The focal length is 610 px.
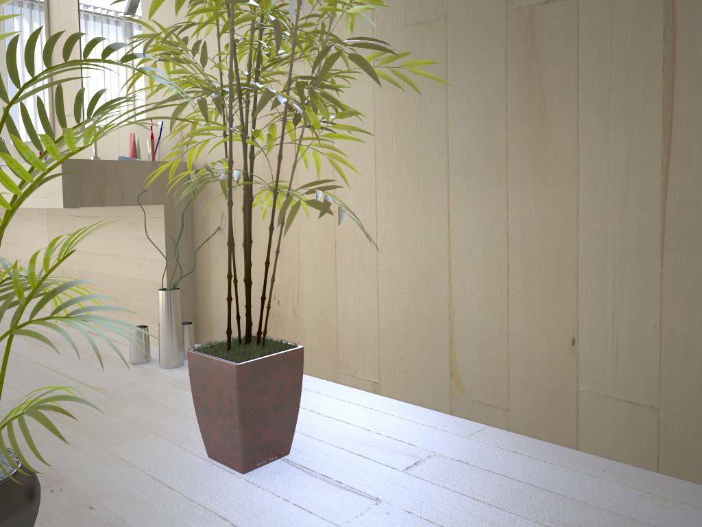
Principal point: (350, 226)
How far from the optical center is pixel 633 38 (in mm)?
1341

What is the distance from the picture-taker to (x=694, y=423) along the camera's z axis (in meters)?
1.30

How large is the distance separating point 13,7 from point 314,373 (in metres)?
3.15

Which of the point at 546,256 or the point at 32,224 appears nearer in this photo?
the point at 546,256

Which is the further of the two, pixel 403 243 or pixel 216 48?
pixel 216 48

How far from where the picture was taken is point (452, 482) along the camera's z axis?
4.35ft

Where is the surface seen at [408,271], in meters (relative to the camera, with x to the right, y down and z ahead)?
(0.17, 0.13, 1.80)

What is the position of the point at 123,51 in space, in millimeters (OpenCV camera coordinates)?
(-1088, -836, 2897)

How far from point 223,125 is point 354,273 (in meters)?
0.76

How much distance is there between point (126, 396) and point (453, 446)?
106cm

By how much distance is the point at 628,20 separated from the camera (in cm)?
134

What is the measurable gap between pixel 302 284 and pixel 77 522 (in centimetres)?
107

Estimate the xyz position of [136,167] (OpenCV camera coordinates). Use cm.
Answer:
(-84, -23, 237)

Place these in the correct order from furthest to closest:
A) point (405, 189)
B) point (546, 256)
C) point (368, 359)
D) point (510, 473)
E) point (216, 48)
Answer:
point (216, 48)
point (368, 359)
point (405, 189)
point (546, 256)
point (510, 473)

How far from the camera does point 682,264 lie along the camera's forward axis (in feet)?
4.26

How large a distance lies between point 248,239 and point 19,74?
3.06 metres

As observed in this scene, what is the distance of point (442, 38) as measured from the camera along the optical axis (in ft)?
5.49

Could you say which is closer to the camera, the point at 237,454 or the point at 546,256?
the point at 237,454

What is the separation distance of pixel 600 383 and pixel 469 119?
2.42 ft

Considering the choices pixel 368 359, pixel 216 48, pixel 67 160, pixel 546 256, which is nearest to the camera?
pixel 546 256

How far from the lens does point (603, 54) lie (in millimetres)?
1385

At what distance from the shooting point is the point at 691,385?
130 centimetres

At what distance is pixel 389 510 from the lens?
1215 millimetres
